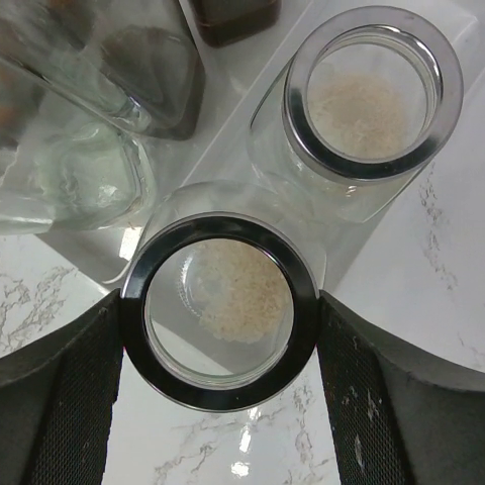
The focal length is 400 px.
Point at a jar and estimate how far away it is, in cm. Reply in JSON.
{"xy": [361, 110], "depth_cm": 25.3}
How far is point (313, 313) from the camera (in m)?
0.129
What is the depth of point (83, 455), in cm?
9.3
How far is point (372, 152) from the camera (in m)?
0.254
